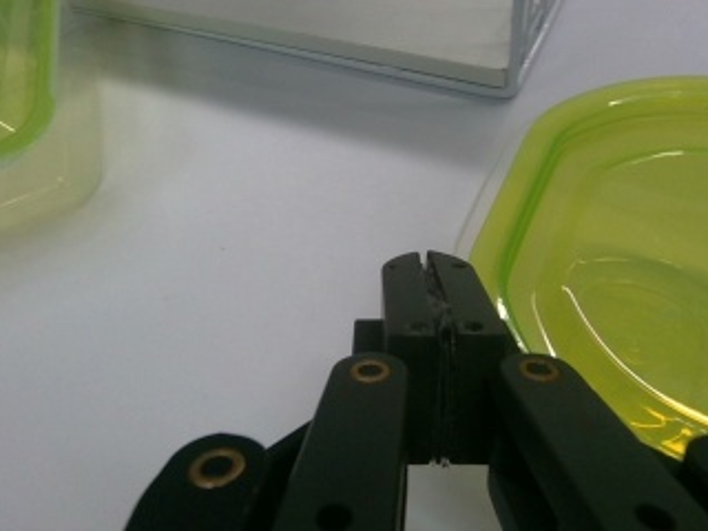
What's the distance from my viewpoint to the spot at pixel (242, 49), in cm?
It's 26.3 centimetres away.

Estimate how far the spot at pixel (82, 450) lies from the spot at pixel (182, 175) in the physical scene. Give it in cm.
Approximately 12.1 centimetres.

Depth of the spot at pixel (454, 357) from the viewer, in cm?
I'd estimate 7.8 centimetres.

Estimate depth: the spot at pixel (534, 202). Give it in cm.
About 17.6 centimetres from the camera.

